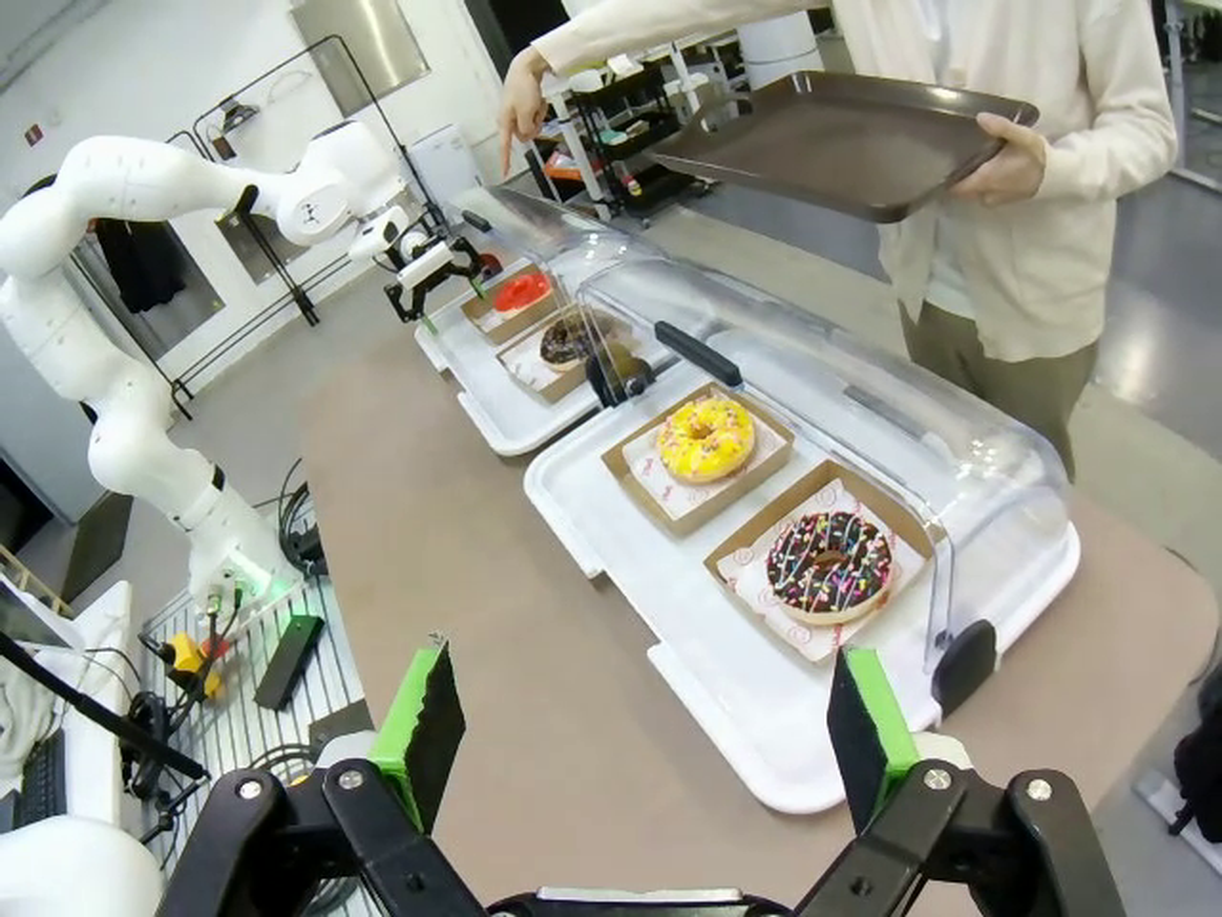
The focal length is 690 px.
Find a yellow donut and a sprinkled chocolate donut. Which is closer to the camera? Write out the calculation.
Yellow donut: at (707, 440), depth ~ 63.3 cm
Sprinkled chocolate donut: at (829, 564), depth ~ 48.8 cm
Compare the depths: 48.8 < 63.3
Closer: sprinkled chocolate donut
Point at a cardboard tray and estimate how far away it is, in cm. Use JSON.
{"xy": [613, 457], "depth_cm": 67.2}
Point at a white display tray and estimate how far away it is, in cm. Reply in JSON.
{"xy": [749, 688], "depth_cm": 47.8}
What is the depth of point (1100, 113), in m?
0.45
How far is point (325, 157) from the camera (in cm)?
79.2
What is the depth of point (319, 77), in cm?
327.6
